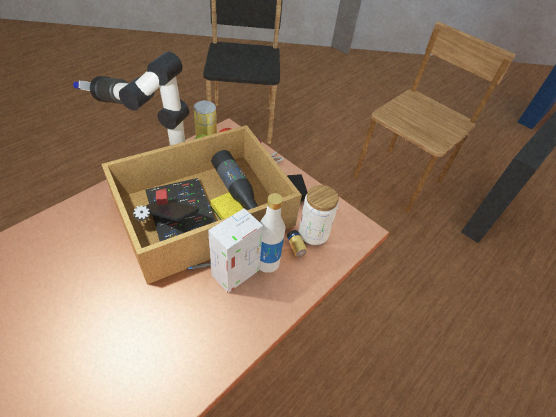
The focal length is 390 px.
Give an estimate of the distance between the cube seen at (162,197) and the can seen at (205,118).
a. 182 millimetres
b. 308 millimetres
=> b
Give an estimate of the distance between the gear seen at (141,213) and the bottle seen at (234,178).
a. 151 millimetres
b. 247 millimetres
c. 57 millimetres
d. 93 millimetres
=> b
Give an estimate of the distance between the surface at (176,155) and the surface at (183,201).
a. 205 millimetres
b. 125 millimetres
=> b
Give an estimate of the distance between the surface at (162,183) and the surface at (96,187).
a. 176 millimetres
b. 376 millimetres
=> a
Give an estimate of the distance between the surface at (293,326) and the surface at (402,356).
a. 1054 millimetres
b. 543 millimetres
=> a
